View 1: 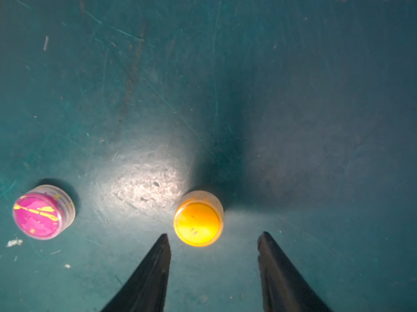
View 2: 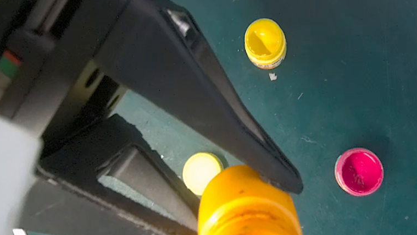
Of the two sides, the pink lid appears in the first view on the left.
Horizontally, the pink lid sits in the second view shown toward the right.
